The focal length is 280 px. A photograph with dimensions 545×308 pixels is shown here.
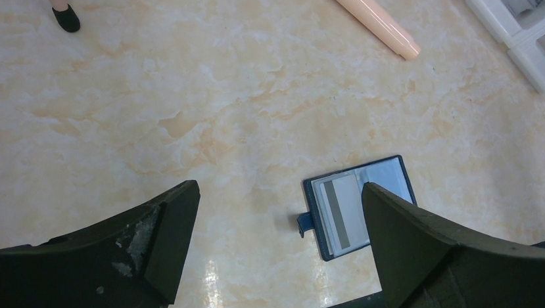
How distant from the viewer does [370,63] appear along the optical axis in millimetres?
421

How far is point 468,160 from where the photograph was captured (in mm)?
439

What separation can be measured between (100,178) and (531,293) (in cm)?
34.3

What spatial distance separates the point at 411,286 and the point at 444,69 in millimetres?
474

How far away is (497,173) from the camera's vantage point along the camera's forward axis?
1.478ft

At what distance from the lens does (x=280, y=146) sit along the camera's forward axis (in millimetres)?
363

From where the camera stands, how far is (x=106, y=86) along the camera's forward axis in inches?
12.65

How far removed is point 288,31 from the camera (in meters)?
0.394

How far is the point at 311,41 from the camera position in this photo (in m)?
0.401

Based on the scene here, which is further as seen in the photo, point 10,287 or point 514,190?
point 514,190

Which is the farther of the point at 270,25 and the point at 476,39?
the point at 476,39

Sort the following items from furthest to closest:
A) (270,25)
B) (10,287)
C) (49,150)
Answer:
1. (270,25)
2. (49,150)
3. (10,287)

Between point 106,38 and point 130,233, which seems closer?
point 130,233

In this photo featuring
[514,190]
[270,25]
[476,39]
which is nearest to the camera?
[270,25]

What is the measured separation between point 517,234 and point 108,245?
1.895 feet

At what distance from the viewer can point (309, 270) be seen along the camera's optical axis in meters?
0.347

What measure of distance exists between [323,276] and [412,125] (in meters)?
0.255

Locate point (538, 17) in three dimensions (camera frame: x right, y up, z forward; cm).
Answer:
(43.6, 22.4, 45.3)

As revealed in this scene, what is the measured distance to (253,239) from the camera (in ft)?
1.100

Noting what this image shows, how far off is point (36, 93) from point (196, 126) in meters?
0.167

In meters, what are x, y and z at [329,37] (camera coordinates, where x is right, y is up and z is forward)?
(0.082, 0.169, 0.409)

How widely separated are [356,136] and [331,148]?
4.3cm

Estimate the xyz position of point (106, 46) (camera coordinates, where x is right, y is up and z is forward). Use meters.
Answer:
(-0.191, 0.124, 0.329)
